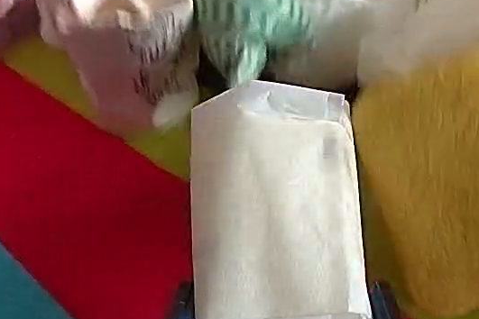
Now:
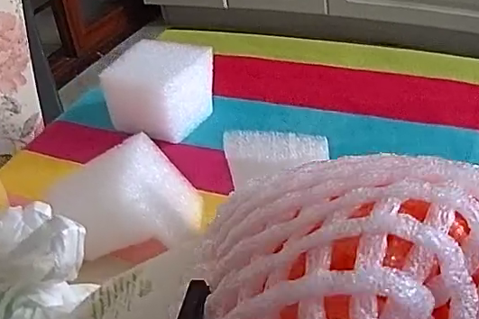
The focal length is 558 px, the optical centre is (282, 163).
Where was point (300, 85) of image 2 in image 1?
out of view
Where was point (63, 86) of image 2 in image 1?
out of view
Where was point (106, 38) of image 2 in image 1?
out of view
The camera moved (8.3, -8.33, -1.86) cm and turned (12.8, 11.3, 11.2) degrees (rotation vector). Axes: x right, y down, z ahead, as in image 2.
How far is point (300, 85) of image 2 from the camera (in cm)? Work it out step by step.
In image 1: out of view, so can't triangulate
Depth by eye ≈ 44.9 cm
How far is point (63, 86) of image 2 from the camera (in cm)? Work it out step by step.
In image 1: out of view, so can't triangulate
Depth by eye ≈ 188.3 cm
